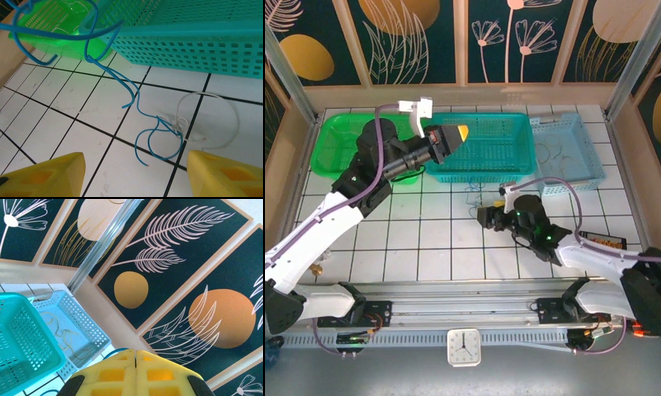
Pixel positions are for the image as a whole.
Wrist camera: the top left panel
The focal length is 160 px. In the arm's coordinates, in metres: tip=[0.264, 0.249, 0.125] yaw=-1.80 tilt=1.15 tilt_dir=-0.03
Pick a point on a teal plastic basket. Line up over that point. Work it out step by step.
Teal plastic basket: at (197, 41)
Spot straight below the gripper: (178, 188)
Offset right in the picture ≈ 0.060 m
Offset up in the picture ≈ 0.117 m
Picture right, in the arm's axes = (cos(yaw), sin(yaw)) = (cos(-1.80), sin(-1.80)) = (-0.227, -0.974)
Picture up, in the arm's axes = (-sin(yaw), cos(yaw)) = (0.974, -0.227)
Move = offset right · picture right + offset up · picture up = 0.060 · (-0.227, -0.974) + 0.117 · (0.974, -0.227) = (0.100, -0.085) m
New position = tip + move = (0.264, 0.249) + (0.100, -0.085) = (0.364, 0.164) m
Length of the move = √(0.100² + (-0.085)²) = 0.131 m
Already lined up (within 0.02 m)? 0.131 ≥ 0.02, so no
